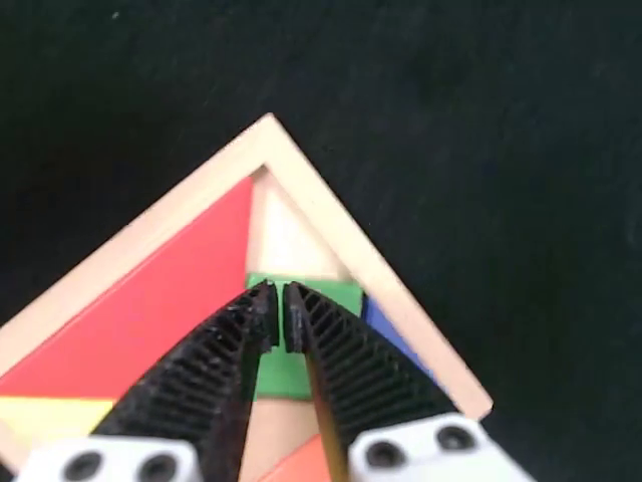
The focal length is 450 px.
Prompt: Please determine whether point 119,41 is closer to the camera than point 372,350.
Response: No

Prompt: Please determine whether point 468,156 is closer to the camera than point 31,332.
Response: No

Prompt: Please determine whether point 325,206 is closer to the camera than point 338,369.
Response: No

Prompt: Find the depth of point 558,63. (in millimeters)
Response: 160 mm

